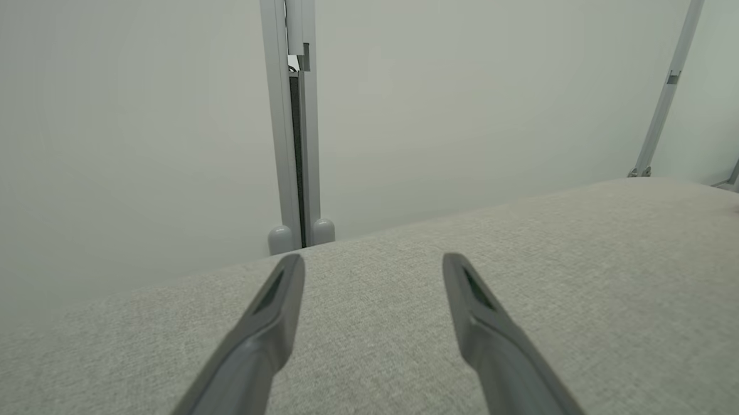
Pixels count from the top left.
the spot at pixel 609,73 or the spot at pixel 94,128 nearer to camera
the spot at pixel 94,128
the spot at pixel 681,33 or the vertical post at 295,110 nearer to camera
the vertical post at 295,110
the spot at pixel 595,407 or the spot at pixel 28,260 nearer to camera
the spot at pixel 595,407
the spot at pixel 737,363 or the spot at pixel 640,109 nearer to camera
the spot at pixel 737,363
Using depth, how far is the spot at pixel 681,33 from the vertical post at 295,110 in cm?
104.1 centimeters
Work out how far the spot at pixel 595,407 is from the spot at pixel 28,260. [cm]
58.8 centimeters
